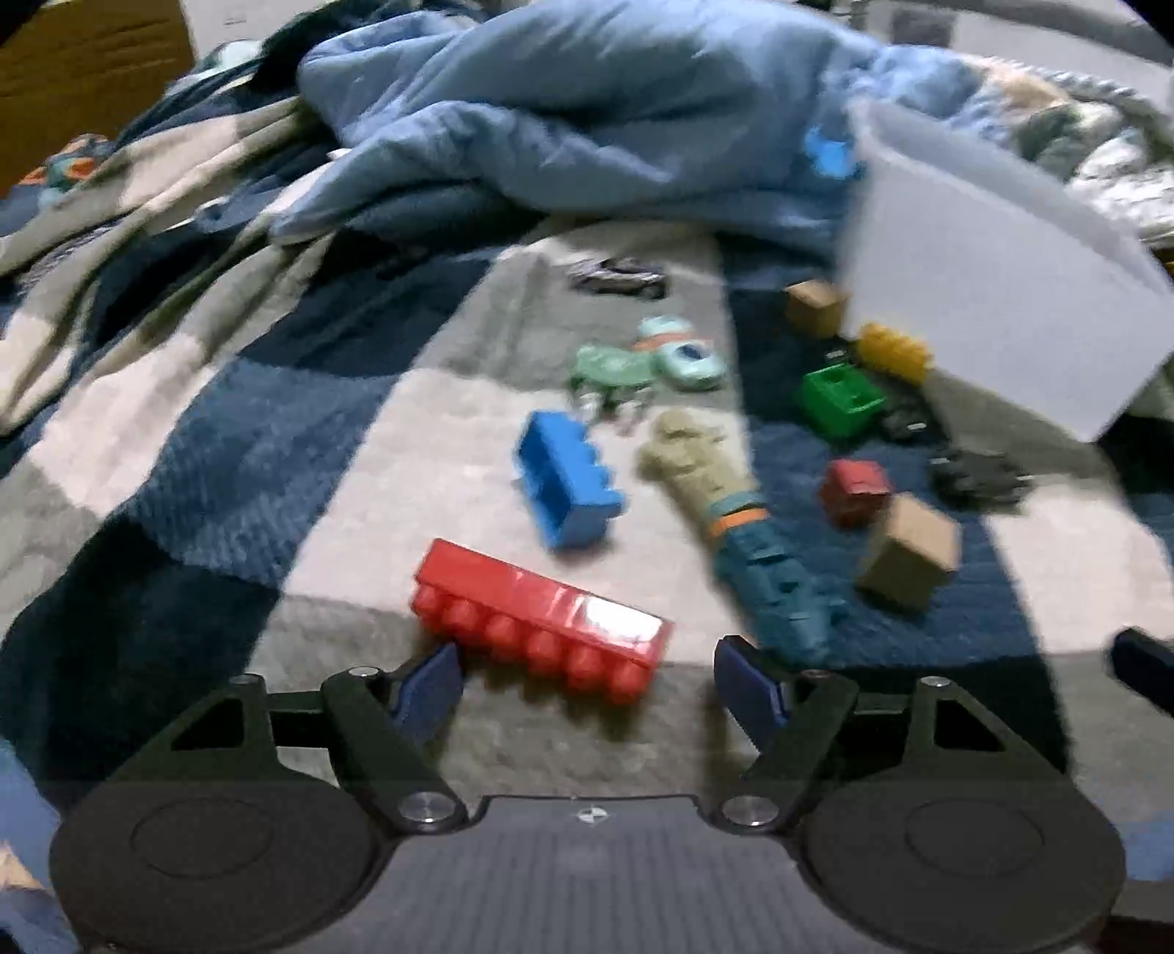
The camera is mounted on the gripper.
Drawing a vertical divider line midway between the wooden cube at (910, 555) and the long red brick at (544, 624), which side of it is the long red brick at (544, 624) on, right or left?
Left.
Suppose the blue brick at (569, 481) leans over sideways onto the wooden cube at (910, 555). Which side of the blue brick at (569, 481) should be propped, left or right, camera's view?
Right.
